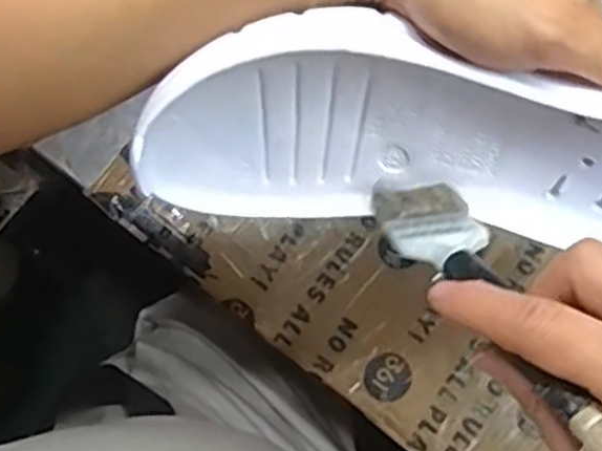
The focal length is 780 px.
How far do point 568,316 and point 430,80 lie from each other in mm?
116

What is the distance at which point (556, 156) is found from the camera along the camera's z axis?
1.096ft

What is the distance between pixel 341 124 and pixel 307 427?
37.0 centimetres

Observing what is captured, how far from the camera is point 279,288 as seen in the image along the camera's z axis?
22.73 inches

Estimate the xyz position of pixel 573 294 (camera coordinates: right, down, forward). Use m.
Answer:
(0.097, 0.024, 0.278)

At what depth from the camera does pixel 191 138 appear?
34.3 cm

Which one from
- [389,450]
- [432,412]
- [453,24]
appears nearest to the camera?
[453,24]

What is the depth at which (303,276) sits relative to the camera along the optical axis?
0.580 m

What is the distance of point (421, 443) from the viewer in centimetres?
54.7

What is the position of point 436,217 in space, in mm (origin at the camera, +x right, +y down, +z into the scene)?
(60, -4, 342)

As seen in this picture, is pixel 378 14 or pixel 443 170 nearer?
pixel 378 14

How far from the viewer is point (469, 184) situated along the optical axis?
1.155 ft

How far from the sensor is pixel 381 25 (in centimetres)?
31.2

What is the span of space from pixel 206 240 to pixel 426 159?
10.77 inches

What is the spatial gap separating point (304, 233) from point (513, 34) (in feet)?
1.074

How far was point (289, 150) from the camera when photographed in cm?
35.9

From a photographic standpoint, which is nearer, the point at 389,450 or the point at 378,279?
the point at 378,279

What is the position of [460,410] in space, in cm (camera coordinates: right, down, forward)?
(11.2, 12.9, 55.0)

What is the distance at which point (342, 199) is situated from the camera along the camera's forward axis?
36.9cm

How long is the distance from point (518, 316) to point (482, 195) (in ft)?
0.312

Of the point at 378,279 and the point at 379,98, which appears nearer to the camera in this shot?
the point at 379,98

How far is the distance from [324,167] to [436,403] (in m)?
0.256

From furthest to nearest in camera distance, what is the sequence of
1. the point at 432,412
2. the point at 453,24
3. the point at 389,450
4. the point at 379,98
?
the point at 389,450 > the point at 432,412 > the point at 379,98 > the point at 453,24
